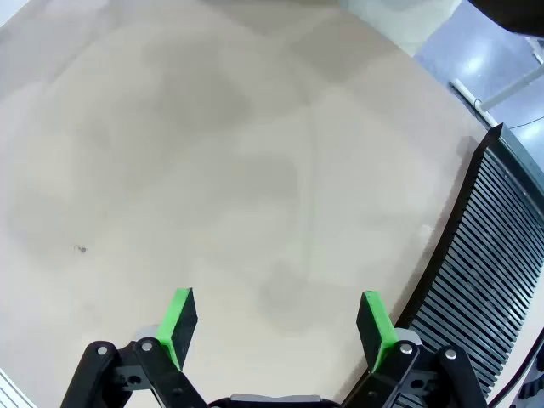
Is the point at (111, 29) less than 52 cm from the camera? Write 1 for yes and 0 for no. 1
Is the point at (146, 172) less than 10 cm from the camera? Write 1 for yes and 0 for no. 0
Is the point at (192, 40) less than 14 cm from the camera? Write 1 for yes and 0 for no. 0
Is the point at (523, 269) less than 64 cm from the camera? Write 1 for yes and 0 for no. 1
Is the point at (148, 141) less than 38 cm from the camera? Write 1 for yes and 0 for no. 1
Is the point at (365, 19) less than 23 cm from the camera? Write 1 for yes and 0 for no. 0
